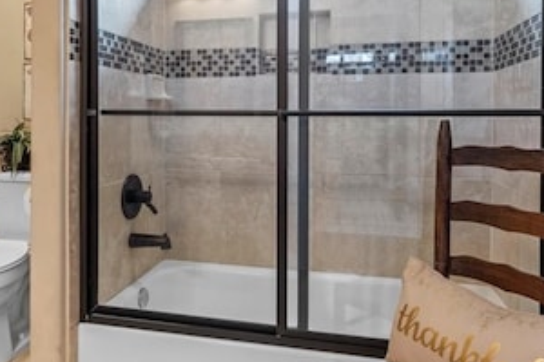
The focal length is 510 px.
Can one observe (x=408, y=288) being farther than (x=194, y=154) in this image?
No

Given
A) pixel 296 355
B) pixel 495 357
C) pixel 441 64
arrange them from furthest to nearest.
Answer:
pixel 441 64 > pixel 296 355 > pixel 495 357

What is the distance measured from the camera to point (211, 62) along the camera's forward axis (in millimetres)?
2419

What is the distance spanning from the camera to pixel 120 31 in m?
2.03

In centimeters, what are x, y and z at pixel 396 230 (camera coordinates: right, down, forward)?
(55, 21, 237)

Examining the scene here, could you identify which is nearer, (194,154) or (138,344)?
(138,344)

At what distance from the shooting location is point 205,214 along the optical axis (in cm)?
252

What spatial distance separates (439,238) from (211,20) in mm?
1525

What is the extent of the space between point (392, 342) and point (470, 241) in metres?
1.02

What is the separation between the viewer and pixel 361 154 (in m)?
2.34

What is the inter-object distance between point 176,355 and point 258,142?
96 centimetres

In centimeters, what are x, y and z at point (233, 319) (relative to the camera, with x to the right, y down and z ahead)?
(-15, 50, 194)

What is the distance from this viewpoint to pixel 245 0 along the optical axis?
7.58 ft

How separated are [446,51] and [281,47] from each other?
81 cm

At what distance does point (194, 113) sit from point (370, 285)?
3.60ft

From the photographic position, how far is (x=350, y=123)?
90.3 inches

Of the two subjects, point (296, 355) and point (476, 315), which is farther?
point (296, 355)

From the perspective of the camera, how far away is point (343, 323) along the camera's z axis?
1.95m

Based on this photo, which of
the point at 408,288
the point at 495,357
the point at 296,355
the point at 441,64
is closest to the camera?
the point at 495,357

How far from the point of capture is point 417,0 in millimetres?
2227

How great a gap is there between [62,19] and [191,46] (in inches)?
32.8

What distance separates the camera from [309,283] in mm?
2056

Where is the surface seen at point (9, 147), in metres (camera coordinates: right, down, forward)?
(-1.36, -0.18, 2.53)
